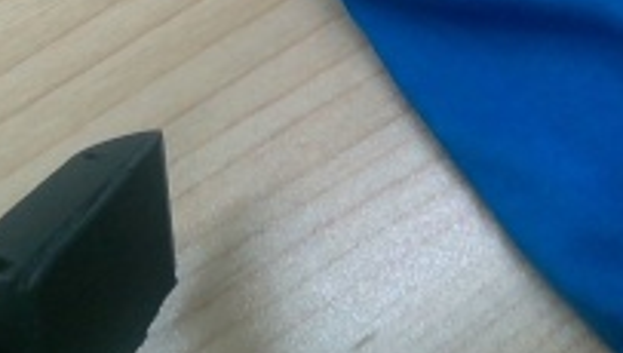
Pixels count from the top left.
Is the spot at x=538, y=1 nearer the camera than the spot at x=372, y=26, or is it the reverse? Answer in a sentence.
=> For the spot at x=538, y=1 versus the spot at x=372, y=26, closer to the camera is the spot at x=538, y=1.
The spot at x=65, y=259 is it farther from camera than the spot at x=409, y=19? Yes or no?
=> no
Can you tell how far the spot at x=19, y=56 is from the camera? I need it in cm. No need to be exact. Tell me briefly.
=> The depth of the spot at x=19, y=56 is 13 centimetres.
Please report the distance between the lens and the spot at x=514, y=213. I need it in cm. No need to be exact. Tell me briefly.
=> The depth of the spot at x=514, y=213 is 11 centimetres.
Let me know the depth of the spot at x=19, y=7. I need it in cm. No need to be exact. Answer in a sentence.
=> From the viewpoint of this photo, the spot at x=19, y=7 is 14 centimetres away.
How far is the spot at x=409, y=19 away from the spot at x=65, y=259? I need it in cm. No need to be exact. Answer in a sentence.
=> From the spot at x=409, y=19 to the spot at x=65, y=259 it is 8 centimetres.
